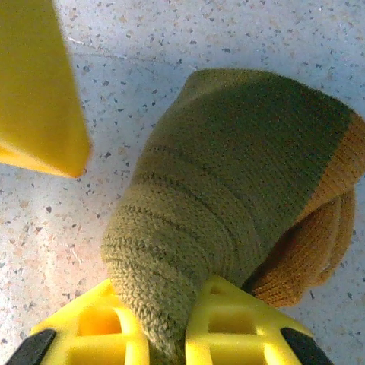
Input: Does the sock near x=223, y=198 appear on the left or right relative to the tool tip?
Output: Right
